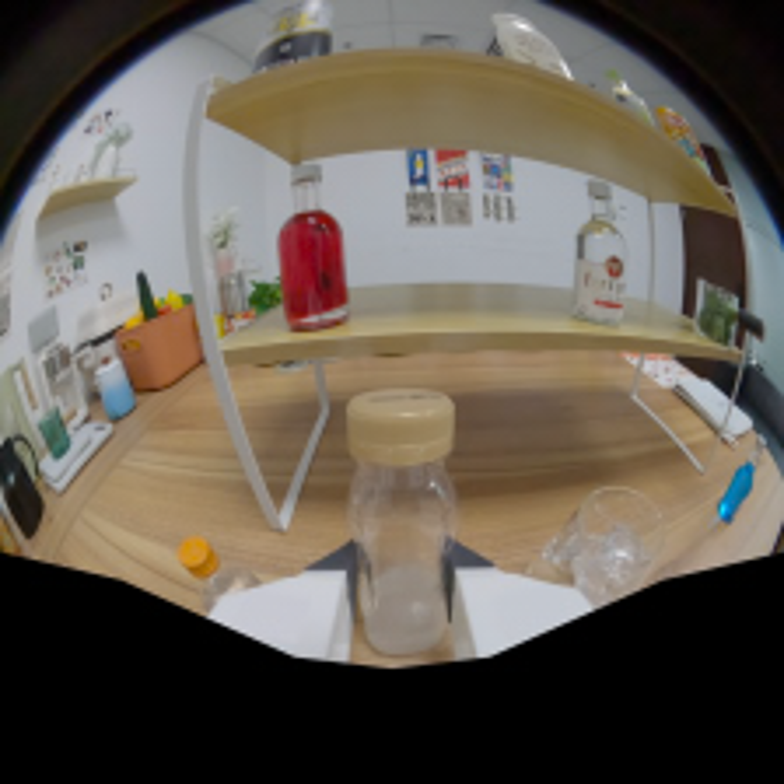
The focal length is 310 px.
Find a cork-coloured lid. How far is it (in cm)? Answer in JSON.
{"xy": [386, 425], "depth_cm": 8.4}
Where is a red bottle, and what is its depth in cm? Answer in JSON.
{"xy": [313, 239], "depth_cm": 14.3}
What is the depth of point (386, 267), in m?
1.827
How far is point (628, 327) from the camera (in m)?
0.156
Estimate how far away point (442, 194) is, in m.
1.589
